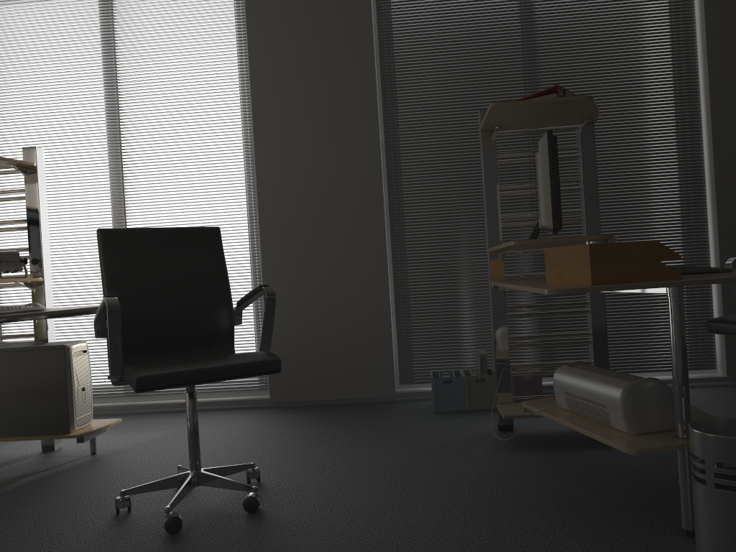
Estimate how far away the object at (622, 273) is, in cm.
191.5
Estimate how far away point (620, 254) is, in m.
1.885
